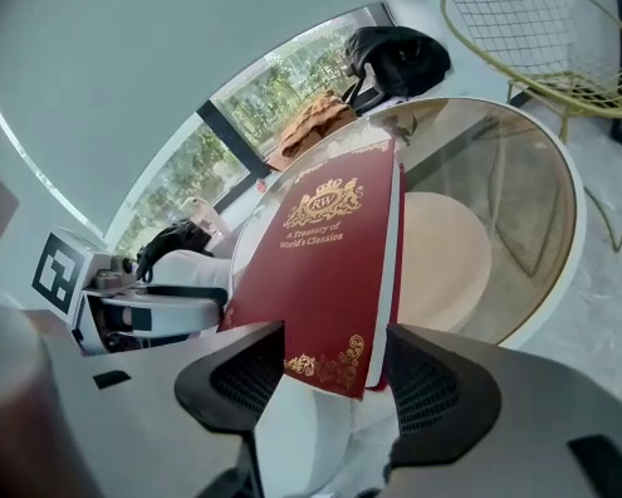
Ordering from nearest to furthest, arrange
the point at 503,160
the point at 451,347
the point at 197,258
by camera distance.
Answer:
the point at 451,347 → the point at 503,160 → the point at 197,258

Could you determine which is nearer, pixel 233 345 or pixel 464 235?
pixel 233 345

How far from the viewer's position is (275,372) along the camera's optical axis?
0.090 meters

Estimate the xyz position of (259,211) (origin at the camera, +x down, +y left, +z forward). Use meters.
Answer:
(-0.093, 0.133, 0.476)

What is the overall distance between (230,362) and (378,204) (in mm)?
153

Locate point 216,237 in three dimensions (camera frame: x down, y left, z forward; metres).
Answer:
(-0.042, 0.369, 0.713)

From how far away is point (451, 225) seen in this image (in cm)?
39.8

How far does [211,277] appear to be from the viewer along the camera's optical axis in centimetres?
46.7

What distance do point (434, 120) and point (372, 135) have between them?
0.188m

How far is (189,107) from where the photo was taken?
1.800ft

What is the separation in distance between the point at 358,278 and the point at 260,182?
0.712 metres

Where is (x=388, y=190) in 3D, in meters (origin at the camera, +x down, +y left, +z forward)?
(-0.053, -0.071, 0.159)

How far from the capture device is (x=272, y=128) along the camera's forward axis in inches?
32.03

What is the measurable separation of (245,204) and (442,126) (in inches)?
29.49

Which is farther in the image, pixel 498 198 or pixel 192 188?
pixel 192 188

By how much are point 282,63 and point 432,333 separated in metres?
1.105

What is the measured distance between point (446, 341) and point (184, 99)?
0.918 metres

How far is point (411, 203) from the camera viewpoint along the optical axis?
0.511 m

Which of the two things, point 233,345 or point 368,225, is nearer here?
point 233,345

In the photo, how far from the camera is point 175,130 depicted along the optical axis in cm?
58.4

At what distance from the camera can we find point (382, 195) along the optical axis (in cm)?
15.9

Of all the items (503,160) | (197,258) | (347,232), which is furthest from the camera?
(197,258)

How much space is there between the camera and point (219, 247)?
0.701 meters
